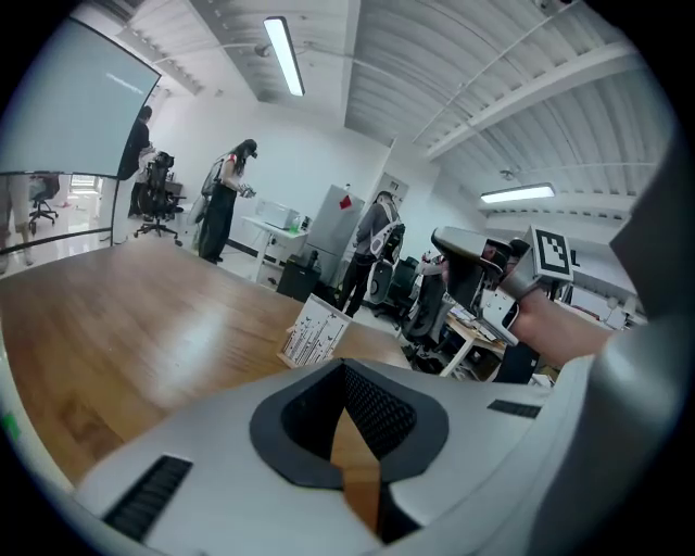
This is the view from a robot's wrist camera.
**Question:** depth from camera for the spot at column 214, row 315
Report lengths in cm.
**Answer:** It's roughly 30.9 centimetres from the lens.

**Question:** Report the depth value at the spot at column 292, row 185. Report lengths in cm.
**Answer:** 245.9 centimetres.

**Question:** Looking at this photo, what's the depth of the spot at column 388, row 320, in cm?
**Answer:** Its depth is about 264.7 centimetres.

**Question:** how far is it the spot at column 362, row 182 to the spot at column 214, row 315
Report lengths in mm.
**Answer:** Straight line: 2829 millimetres.

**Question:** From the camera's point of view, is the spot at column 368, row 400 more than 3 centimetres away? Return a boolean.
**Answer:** True

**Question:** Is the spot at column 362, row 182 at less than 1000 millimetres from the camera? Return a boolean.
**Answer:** False

